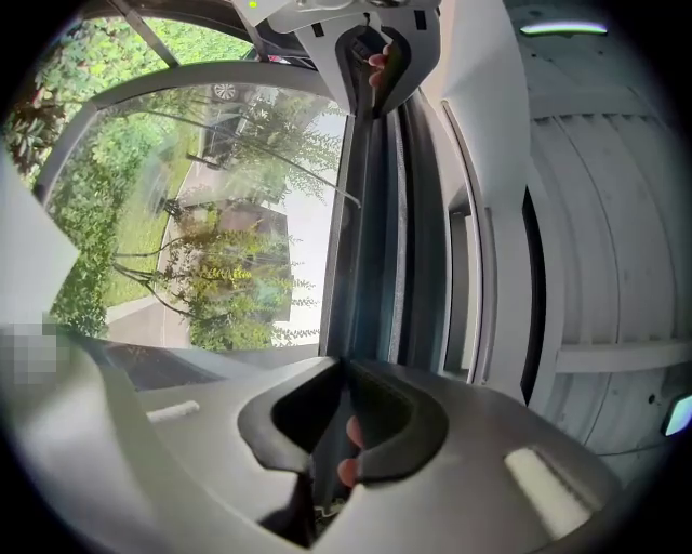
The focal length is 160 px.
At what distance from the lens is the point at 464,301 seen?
0.647m

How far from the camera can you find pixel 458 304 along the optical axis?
65.1 centimetres

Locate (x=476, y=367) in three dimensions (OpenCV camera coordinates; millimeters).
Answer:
(190, 131, 182)

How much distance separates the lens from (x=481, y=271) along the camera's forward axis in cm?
19.9

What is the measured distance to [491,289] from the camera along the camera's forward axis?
0.633 ft

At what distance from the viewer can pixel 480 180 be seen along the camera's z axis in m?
0.440

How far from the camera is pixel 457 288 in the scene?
0.663 metres

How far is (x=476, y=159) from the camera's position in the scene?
365 millimetres

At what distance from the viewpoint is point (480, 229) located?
0.204 m

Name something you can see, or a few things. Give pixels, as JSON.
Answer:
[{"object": "bar", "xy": [363, 250]}]
